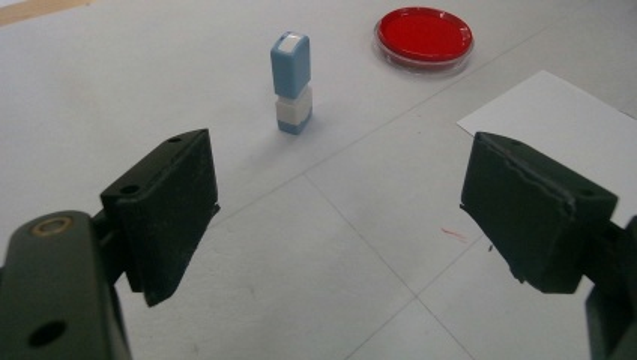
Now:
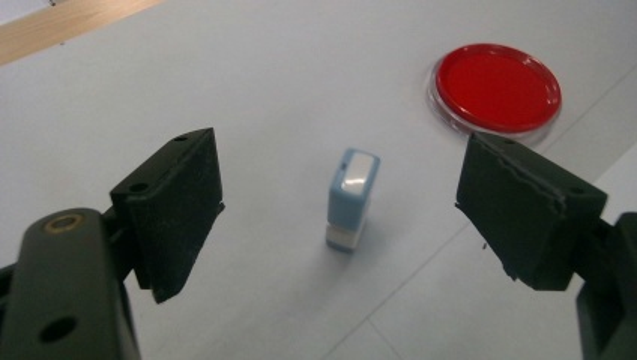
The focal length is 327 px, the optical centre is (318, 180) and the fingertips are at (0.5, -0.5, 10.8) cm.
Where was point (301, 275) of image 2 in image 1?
[256, 146]
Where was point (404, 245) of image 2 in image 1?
[339, 131]
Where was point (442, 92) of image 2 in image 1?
[383, 39]
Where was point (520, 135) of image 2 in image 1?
[443, 63]
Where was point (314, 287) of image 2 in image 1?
[266, 154]
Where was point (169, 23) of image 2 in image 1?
out of view
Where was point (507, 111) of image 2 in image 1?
[432, 48]
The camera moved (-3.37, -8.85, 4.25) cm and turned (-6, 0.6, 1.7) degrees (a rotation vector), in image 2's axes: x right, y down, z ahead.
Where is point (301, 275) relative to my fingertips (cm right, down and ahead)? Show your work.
Match in image 1: (256, 146)
Lens distortion: small
With the camera's turn undone = (256, 146) rotated by (6, -0.6, -1.7) degrees = (250, 113)
Parallax in y = 113 - 275 = -162 px
Pixels from centre = 113 - 180 = -67 px
Depth = (focal length * move down - pixels from centre * move ahead) / parallax = (327 * (-8.85) - (-67) * 4.25) / (-162) = (-2893.95 - (-284.75)) / (-162) = -2609.2 / (-162) = 16.1 cm
Right of the camera = (x - centre x) * depth / focal length = (301 - 318) * 16.1 / 327 = -0.8 cm
Down from the camera = (y - centre y) * depth / focal length = (275 - 180) * 16.1 / 327 = 4.7 cm
From the fingertips = (right, down, depth) - fingertips = (-0.8, 4.7, 16.1) - (0.5, -0.5, 10.8) = (-1.3, 5.2, 5.3) cm
Between the fingers? no
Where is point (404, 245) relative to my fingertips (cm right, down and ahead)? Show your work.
Match in image 1: (339, 131)
Lens distortion: small
With the camera's turn undone = (339, 131) rotated by (6, -0.6, -1.7) degrees = (334, 95)
Parallax in y = 95 - 245 = -150 px
Pixels from centre = 95 - 180 = -85 px
Depth = (focal length * move down - pixels from centre * move ahead) / parallax = (327 * (-8.85) - (-85) * 4.25) / (-150) = (-2893.95 - (-361.25)) / (-150) = -2532.7 / (-150) = 16.9 cm
Right of the camera = (x - centre x) * depth / focal length = (404 - 318) * 16.9 / 327 = 4.4 cm
Down from the camera = (y - centre y) * depth / focal length = (245 - 180) * 16.9 / 327 = 3.4 cm
From the fingertips = (right, down, depth) - fingertips = (4.4, 3.4, 16.9) - (0.5, -0.5, 10.8) = (3.9, 3.9, 6.1) cm
Between the fingers? no
